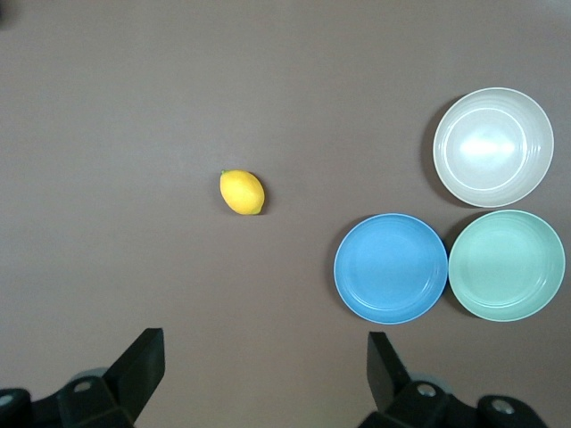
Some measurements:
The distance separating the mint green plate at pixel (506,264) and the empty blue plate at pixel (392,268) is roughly 20.0 cm.
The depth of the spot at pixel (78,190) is 63.3 cm.
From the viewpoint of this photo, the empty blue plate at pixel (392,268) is 61.9 cm away.
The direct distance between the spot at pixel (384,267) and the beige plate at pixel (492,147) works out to 27.5 cm.
